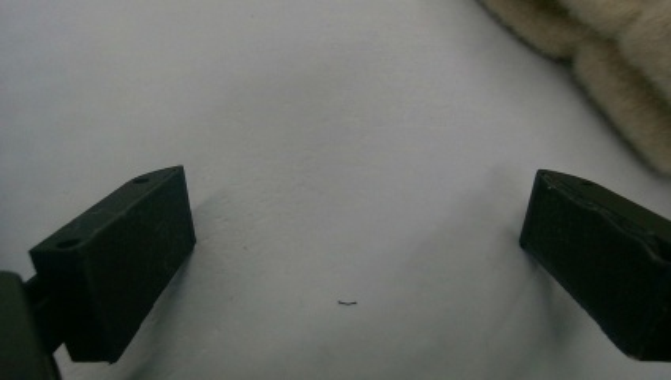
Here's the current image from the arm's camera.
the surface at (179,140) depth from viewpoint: 10.9 cm
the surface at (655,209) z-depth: 10.2 cm
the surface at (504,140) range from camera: 11.2 cm
